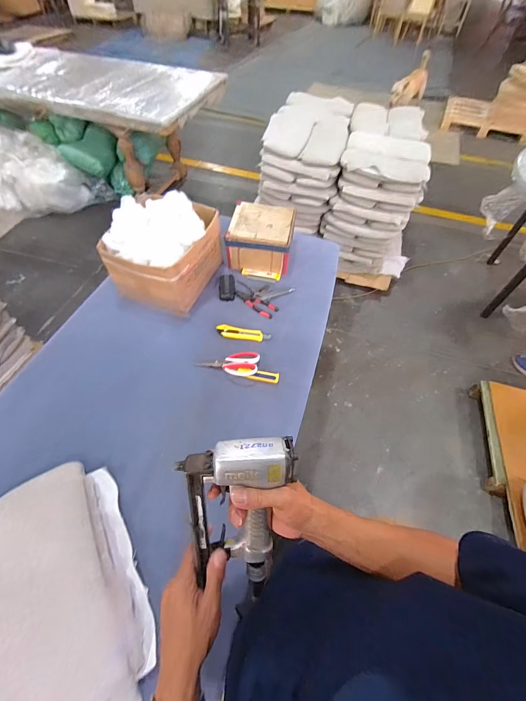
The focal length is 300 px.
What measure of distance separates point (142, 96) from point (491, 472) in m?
2.959

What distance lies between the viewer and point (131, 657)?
1.626ft

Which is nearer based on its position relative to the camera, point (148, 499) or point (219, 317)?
point (148, 499)

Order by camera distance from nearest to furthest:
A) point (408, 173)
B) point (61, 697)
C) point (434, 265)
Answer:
point (61, 697)
point (408, 173)
point (434, 265)

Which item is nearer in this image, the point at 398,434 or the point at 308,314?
the point at 308,314

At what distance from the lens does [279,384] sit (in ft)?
2.710

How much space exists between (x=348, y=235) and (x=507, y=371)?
1.257 metres

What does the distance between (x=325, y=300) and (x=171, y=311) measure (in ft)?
1.652

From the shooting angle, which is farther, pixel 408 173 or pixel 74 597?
pixel 408 173

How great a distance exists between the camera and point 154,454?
2.372 ft

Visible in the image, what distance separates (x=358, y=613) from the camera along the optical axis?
329 mm

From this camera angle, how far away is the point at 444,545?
12.66 inches

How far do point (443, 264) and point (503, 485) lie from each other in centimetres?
158.0

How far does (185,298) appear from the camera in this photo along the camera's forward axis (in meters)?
0.886

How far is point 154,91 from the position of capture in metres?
2.025

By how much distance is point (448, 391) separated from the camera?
1.657 meters

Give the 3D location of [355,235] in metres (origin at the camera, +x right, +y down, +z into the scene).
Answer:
(0.573, -0.715, 1.849)

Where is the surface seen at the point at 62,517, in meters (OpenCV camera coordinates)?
(-0.396, 0.330, 0.589)

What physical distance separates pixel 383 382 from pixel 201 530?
1.513 m

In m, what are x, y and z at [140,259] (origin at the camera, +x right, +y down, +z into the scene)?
(-0.343, -0.255, 0.835)

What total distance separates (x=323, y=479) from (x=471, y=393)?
36.90 inches

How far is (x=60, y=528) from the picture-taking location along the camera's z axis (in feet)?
1.897

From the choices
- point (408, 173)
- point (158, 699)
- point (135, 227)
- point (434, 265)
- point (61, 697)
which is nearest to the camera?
point (158, 699)
